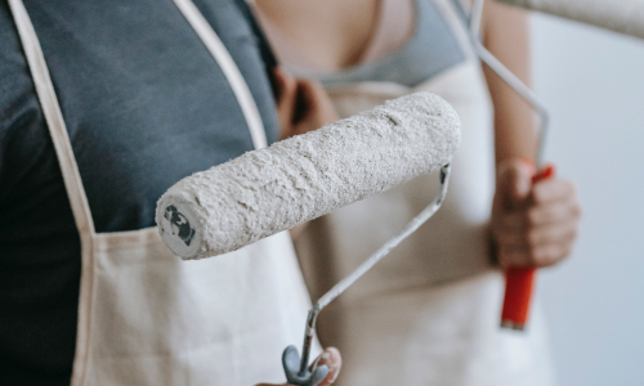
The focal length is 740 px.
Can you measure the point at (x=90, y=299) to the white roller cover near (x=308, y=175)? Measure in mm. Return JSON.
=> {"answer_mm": 292}
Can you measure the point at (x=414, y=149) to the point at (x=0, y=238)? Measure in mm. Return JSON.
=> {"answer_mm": 403}
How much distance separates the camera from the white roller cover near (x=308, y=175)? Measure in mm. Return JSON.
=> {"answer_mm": 513}
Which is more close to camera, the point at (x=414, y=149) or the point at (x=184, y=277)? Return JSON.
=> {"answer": "point at (x=414, y=149)"}
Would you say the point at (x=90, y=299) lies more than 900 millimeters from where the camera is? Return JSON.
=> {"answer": false}
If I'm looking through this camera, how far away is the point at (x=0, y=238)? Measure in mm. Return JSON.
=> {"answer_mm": 693}
